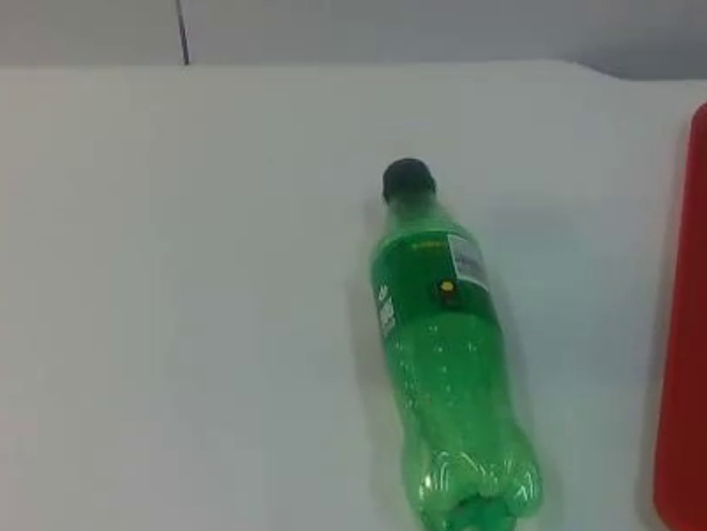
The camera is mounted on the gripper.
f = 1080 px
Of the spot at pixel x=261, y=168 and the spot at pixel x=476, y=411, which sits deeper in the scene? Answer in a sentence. That would be the spot at pixel x=261, y=168.
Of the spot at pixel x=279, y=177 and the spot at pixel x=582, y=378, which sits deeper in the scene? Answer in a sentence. That would be the spot at pixel x=279, y=177.
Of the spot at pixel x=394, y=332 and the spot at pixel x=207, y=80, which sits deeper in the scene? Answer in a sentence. That would be the spot at pixel x=207, y=80.
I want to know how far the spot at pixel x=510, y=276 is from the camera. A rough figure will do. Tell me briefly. 61 cm, roughly.
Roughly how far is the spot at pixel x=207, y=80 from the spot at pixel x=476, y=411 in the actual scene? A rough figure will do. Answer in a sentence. They're about 37 cm apart.
